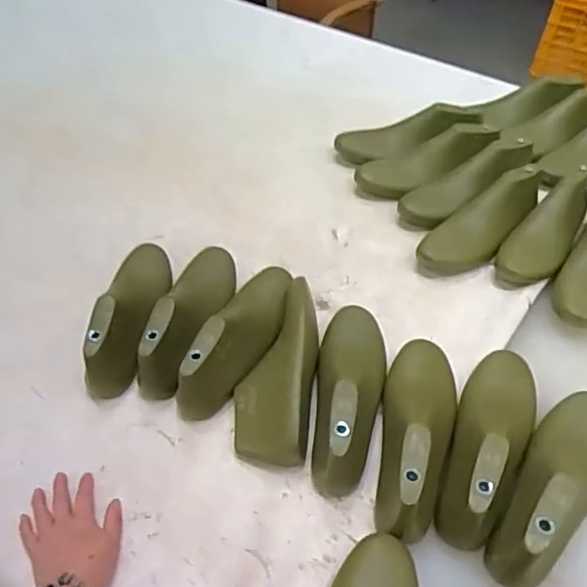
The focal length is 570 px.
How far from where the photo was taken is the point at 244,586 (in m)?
0.551

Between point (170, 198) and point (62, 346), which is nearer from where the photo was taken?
point (62, 346)

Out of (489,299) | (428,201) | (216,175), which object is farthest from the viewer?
(216,175)

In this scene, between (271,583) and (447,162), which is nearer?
(271,583)

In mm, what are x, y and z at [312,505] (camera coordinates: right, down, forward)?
(21, 237, 621)

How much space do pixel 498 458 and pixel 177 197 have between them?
2.261 feet

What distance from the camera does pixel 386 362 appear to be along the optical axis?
29.35 inches

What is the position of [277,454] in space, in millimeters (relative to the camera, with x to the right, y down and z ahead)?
(-19, 188, 649)

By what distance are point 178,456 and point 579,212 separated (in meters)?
0.744

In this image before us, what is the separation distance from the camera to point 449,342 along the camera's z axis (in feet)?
2.563

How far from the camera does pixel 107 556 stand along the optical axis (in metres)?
0.553

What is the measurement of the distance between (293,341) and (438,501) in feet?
0.795

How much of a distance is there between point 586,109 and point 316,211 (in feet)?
1.757

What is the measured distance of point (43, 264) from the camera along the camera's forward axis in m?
0.837

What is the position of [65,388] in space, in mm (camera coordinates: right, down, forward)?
(-335, 139, 799)

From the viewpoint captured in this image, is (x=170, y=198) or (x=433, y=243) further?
(x=170, y=198)

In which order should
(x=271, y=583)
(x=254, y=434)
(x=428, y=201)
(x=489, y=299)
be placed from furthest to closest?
(x=428, y=201)
(x=489, y=299)
(x=254, y=434)
(x=271, y=583)

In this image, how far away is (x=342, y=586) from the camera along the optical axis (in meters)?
0.535

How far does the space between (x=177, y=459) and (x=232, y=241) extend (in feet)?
1.321

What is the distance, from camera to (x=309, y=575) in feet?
1.843

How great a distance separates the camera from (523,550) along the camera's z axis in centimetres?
52.7

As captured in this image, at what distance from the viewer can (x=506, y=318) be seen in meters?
0.815

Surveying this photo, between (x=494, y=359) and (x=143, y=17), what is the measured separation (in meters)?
1.313
